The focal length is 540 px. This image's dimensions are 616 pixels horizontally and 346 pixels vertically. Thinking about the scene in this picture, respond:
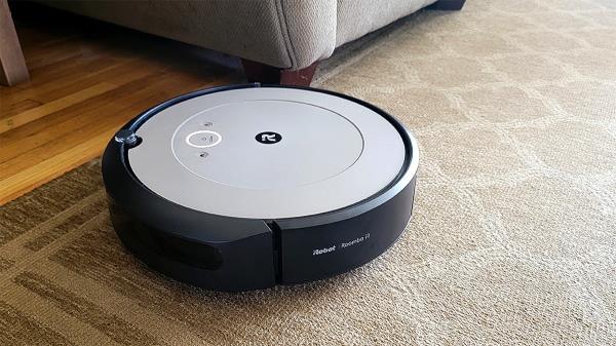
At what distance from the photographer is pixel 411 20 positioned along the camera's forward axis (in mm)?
1980

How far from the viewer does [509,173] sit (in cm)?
103

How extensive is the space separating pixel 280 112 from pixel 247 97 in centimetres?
9

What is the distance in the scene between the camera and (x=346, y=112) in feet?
3.03

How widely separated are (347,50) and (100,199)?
95 cm

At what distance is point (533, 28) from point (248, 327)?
170 cm

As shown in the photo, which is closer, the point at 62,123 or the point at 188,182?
the point at 188,182

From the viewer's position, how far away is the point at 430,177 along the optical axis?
1.01 m

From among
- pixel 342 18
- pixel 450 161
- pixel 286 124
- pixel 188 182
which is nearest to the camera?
pixel 188 182

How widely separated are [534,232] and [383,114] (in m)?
0.31

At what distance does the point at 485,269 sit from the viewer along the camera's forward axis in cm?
78

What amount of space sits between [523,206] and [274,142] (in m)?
0.44

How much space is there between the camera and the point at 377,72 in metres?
1.48

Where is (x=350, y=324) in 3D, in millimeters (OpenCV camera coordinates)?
(54, 192, 686)

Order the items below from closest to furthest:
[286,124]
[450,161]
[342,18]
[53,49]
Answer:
1. [286,124]
2. [450,161]
3. [342,18]
4. [53,49]

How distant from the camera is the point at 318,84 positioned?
1391 millimetres

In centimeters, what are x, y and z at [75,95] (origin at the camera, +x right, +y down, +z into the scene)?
(-56, -19, 132)

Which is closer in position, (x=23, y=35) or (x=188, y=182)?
(x=188, y=182)

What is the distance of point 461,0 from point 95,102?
1.45 metres

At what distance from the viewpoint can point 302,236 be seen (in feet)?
2.20

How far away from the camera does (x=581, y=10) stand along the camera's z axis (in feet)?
7.09

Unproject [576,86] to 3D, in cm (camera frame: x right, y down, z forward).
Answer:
(71, -23, 143)

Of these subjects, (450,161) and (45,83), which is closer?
(450,161)
